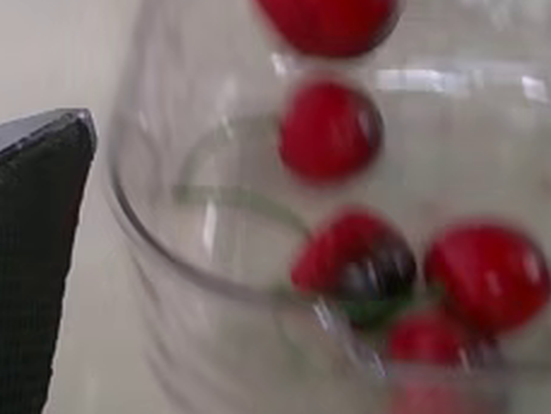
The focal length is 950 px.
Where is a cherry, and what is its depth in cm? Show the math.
Position in the image: (492, 273)
Edges: (446, 229), (533, 316)
Span in the image = sqrt((533 - 446)**2 + (316 - 229)**2) = 123 px
Real span ~ 2.9 cm
Distance = focal length * real span / span in the image = 950 * 2.9 / 123 = 22.4 cm
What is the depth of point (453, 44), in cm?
32.5
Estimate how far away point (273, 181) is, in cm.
27.4
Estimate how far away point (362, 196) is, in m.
0.273
